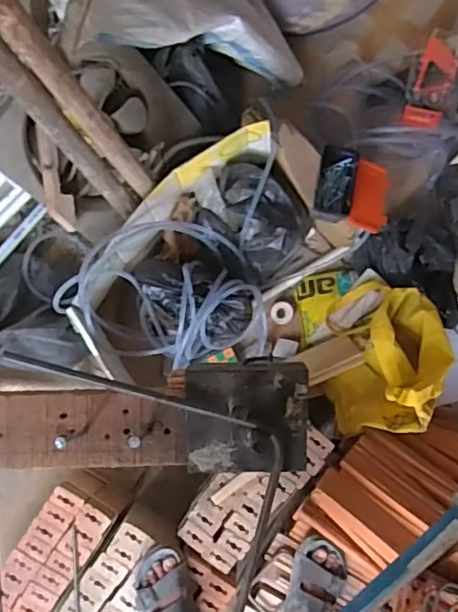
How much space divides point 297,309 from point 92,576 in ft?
2.410

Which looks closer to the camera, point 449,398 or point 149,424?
point 149,424

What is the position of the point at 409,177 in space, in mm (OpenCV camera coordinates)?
(420, -288, 1413)

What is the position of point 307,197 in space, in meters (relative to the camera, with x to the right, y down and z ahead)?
(0.164, -0.216, 1.261)

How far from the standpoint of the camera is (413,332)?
126.5 centimetres

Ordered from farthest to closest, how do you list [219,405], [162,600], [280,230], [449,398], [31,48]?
[449,398] > [280,230] > [162,600] > [31,48] > [219,405]

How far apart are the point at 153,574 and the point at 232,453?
0.778 m

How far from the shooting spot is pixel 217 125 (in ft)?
4.415

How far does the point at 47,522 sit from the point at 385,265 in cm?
89.9

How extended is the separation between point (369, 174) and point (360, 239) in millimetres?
140

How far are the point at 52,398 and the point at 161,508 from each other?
0.988m

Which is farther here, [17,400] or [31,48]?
[31,48]

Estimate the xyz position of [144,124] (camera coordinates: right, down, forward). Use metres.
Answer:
(-0.185, -0.387, 1.382)

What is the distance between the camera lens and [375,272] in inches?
52.72

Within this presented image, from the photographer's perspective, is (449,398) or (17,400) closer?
(17,400)

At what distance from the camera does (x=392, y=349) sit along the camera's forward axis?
122.5 cm

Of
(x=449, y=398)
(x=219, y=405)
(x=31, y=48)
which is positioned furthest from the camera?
(x=449, y=398)

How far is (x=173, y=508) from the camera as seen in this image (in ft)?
4.378

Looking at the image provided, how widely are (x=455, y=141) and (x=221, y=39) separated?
0.543 meters

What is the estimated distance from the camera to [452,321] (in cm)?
126.0

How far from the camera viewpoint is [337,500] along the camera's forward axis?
1.057 meters

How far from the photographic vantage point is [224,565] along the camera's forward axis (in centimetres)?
110.8

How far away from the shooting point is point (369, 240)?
1.350 meters
